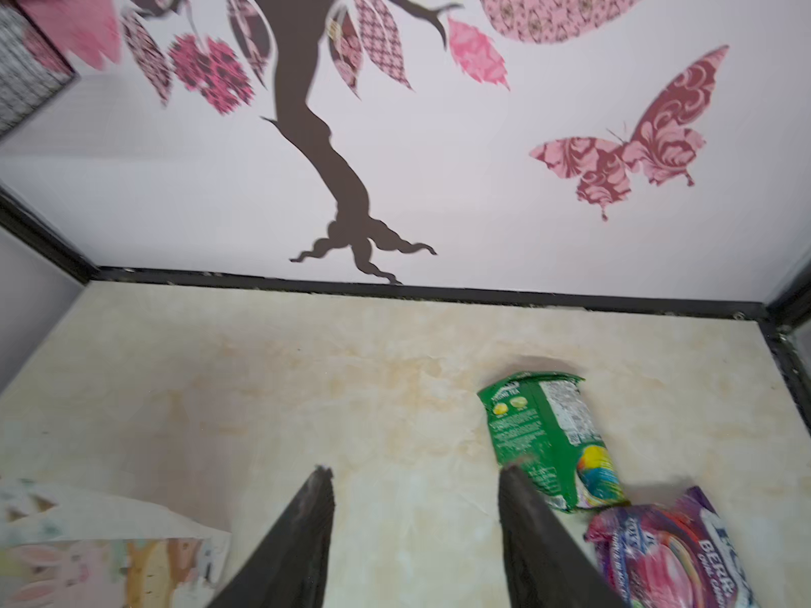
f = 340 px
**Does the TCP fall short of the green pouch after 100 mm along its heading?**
Yes

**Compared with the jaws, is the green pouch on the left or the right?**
Right

